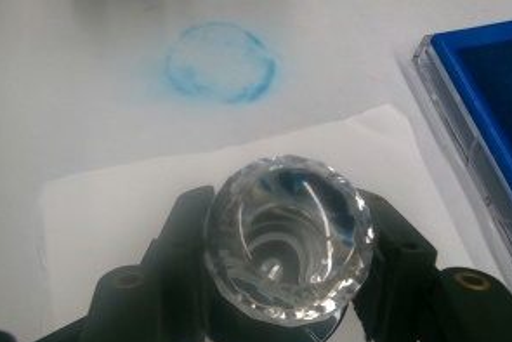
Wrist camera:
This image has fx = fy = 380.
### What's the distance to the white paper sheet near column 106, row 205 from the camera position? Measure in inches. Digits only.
5.6

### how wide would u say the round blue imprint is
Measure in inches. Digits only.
1.9

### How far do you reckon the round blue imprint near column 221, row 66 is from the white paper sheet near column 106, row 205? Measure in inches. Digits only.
3.1

